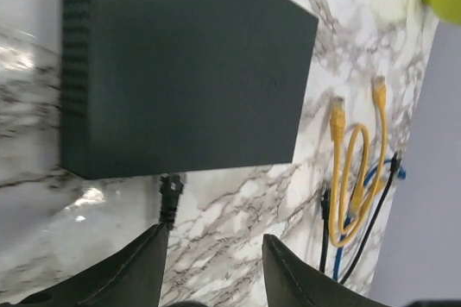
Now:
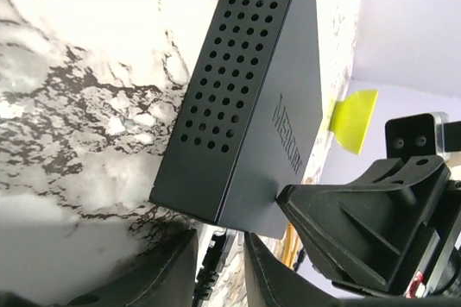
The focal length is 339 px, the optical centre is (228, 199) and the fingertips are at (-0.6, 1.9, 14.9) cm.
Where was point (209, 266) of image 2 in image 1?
[164, 201]
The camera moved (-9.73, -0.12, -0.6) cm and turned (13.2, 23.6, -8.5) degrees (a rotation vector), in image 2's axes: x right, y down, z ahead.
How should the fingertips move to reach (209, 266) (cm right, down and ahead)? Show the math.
Match in image 1: (164, 201)
Lens distortion: small
Without the rotation = (164, 201) rotated by (-13.2, -23.6, 8.5) degrees = (-14, 266)
Shift in x = -14 - 209 = -223 px
Pixels from centre = -14 - 228 = -242 px
Depth = (focal length * move right - pixels from centre * move ahead) / shift = (339 * (-9.73) - (-242) * (-0.6)) / (-223) = (-3298.47 - 145.2) / (-223) = -3443.67 / (-223) = 15.4 cm
Right of the camera = (x - centre x) * depth / focal length = (209 - 228) * 15.4 / 339 = -0.9 cm
Down from the camera = (y - centre y) * depth / focal length = (266 - 199) * 15.4 / 339 = 3.0 cm
Offset = (right, down, depth) - fingertips = (-0.9, 3.0, 15.4) - (-0.6, 1.9, 14.9) = (-0.3, 1.1, 0.5) cm
Between the fingers? maybe
